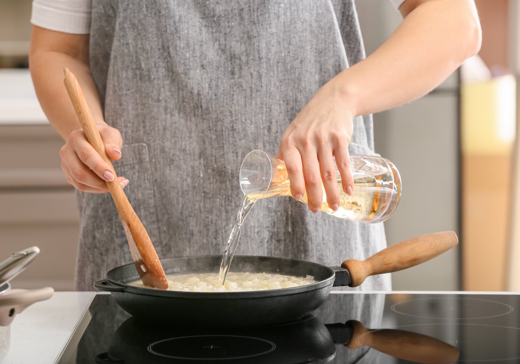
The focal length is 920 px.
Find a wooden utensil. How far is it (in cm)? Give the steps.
Position in the image: (118, 196)
Opposite edges: (65, 68), (158, 288)
Apparent span = √((158 − 65)² + (288 − 68)²) = 239 px
Physical span ≈ 28.7 cm
Depth = focal length × physical span ÷ apparent span = 920 × 28.7 ÷ 239 = 110.5 cm
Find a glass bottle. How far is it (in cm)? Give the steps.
Position in the image: (352, 207)
Opposite edges: (239, 174), (400, 193)
Apparent span = √((400 − 239)² + (193 − 174)²) = 162 px
Physical span ≈ 20.2 cm
Depth = focal length × physical span ÷ apparent span = 920 × 20.2 ÷ 162 = 114.7 cm
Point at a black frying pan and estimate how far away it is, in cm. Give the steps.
Position in the image: (260, 299)
Opposite edges: (96, 288), (455, 244)
Apparent span = √((455 − 96)² + (288 − 244)²) = 362 px
Physical span ≈ 39.4 cm
Depth = focal length × physical span ÷ apparent span = 920 × 39.4 ÷ 362 = 100.1 cm
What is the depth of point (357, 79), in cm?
117.1
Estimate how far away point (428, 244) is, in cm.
115.2
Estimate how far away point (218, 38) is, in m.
1.332
